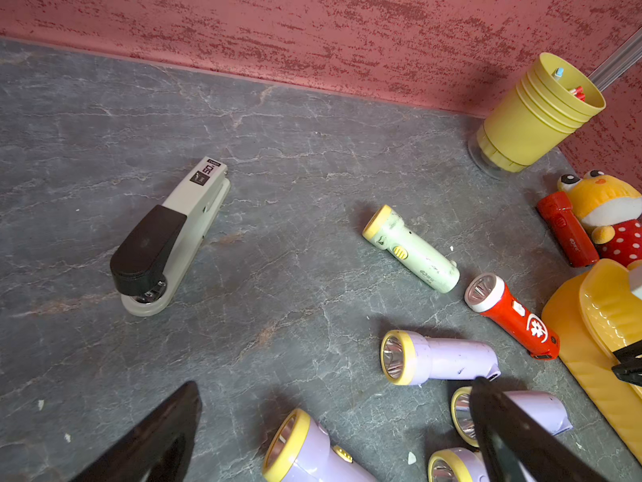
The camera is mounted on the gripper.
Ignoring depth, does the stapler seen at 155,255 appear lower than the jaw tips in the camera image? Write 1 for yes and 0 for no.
0
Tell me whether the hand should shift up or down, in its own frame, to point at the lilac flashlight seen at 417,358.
down
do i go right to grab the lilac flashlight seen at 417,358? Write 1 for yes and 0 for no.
1
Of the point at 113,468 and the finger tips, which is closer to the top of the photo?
the finger tips
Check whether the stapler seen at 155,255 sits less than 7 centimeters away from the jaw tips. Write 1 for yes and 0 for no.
0
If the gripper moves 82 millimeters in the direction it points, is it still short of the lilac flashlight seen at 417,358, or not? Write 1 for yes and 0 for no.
1
